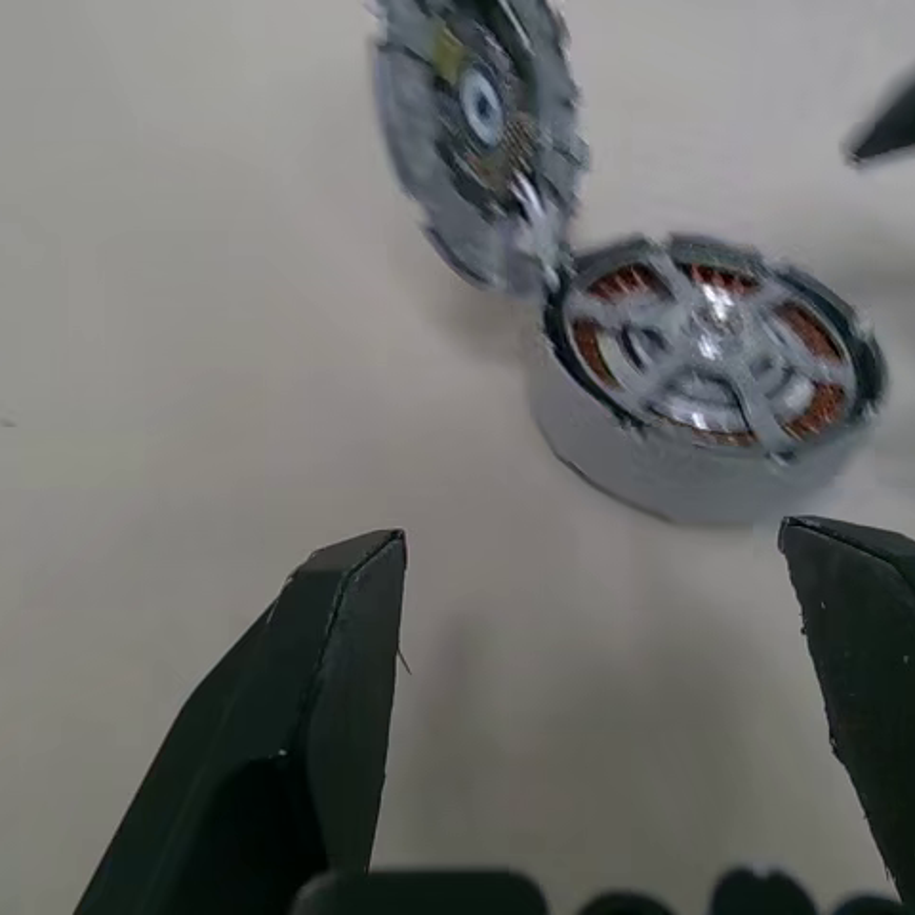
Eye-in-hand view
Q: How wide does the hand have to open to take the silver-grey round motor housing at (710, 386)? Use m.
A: About 0.081 metres, judging by the image.
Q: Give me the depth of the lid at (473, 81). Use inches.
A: Its depth is about 6.7 inches.
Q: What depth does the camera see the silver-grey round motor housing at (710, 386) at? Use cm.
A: Maybe 17.7 centimetres.
